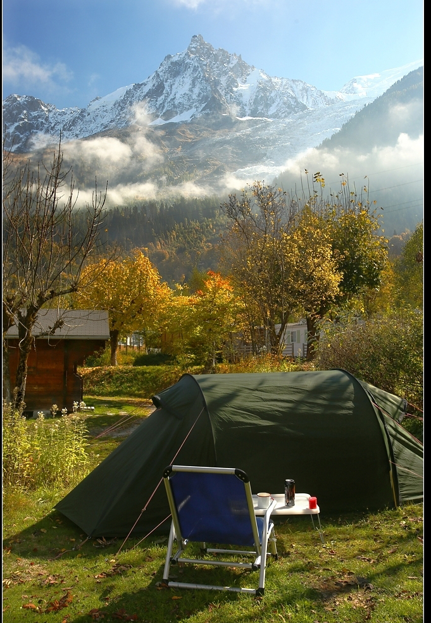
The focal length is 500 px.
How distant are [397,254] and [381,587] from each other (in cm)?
6031

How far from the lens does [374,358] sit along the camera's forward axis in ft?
31.8

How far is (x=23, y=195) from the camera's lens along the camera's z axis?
11043mm

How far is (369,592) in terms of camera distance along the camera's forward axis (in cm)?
381

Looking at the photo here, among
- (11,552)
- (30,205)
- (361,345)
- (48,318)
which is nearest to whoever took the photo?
(11,552)

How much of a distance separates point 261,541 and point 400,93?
88205 millimetres

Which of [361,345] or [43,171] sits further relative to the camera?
[43,171]

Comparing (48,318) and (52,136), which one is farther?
(52,136)

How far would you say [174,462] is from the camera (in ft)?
17.1

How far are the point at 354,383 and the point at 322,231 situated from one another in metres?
14.0

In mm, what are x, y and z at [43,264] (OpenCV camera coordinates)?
(-3374, -934, 9900)

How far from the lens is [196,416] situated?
17.5 ft

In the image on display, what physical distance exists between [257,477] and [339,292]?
14085 mm

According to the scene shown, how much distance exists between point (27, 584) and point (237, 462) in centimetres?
220

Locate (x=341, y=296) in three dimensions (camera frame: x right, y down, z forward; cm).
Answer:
(481, -56, 1929)

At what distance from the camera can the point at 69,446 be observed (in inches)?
269

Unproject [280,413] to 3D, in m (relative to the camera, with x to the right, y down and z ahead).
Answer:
(0.71, 1.12, 5.50)

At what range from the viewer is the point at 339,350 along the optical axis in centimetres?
1063

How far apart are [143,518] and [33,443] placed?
2.31 meters

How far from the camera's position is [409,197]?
7443 centimetres

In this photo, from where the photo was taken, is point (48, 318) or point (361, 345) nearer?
point (361, 345)

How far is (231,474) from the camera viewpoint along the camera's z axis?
12.0 feet

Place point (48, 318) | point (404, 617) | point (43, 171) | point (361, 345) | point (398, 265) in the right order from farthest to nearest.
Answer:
point (398, 265)
point (43, 171)
point (48, 318)
point (361, 345)
point (404, 617)
